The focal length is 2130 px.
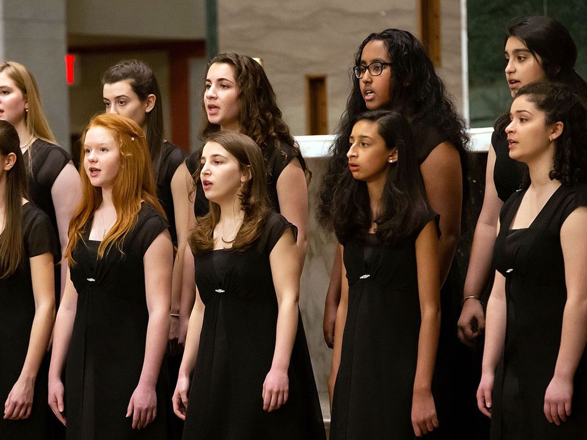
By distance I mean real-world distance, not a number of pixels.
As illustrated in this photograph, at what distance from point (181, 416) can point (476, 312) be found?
1165 millimetres

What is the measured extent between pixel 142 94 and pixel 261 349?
204cm

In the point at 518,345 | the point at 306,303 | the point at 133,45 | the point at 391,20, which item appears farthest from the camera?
the point at 133,45

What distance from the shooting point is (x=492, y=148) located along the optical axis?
8.19 meters

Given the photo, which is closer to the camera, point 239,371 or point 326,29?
point 239,371

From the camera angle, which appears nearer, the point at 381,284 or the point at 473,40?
the point at 381,284

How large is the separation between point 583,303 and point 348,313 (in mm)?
1205

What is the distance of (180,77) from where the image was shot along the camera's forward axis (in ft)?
90.0

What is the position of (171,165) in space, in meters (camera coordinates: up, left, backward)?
(0.23, 0.53, -9.22)

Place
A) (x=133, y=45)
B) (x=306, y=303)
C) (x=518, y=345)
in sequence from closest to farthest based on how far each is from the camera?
(x=518, y=345), (x=306, y=303), (x=133, y=45)

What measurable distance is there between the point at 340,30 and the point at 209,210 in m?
10.7

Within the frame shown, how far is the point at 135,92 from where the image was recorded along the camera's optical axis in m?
9.43

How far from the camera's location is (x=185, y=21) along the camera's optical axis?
2603cm

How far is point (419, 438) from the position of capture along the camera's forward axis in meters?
7.30

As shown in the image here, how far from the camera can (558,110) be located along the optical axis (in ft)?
23.0

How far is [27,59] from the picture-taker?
16.6m

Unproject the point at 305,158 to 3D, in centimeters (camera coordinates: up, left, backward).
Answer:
(30, -6, -1034)

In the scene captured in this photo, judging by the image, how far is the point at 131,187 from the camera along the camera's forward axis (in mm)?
8383

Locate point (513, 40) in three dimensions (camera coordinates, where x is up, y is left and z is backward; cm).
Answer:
(67, -82, -798)

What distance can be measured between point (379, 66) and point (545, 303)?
5.52ft

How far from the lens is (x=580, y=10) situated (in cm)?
1178

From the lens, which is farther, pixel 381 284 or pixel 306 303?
pixel 306 303

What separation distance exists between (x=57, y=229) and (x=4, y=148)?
2.07ft
